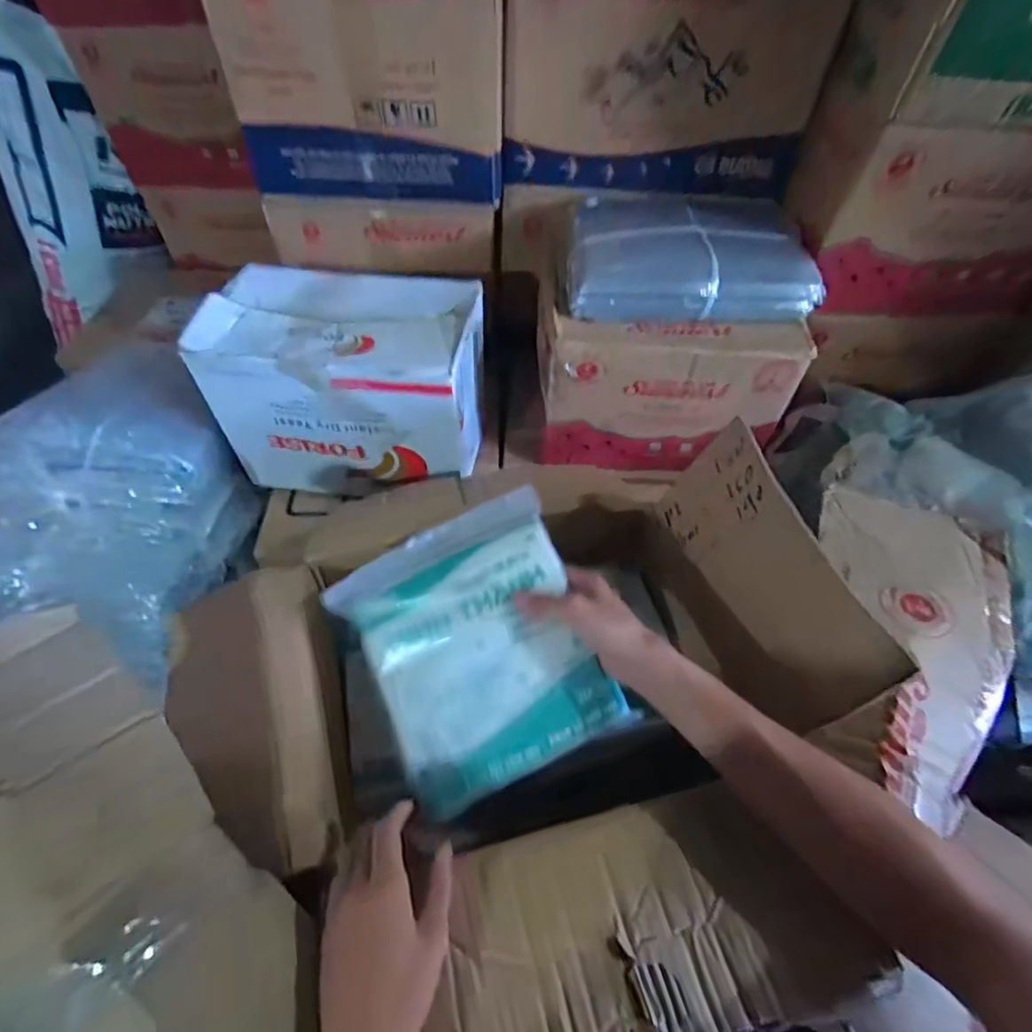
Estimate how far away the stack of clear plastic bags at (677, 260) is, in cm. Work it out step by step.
Endpoints: (559, 267), (816, 265)
Real span ≈ 36.1 cm
Span in the image = √((816 − 559)² + (267 − 265)²) = 257 px
Focal length ≈ 550 px
Depth = focal length × real span ÷ span in the image = 550 × 36.1 ÷ 257 = 77.3 cm
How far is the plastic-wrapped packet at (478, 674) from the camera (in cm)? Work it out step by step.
Endpoints: (419, 533), (533, 773)
Real span ≈ 24.6 cm
Span in the image = √((533 − 419)² + (773 − 533)²) = 266 px
Depth = focal length × real span ÷ span in the image = 550 × 24.6 ÷ 266 = 50.9 cm
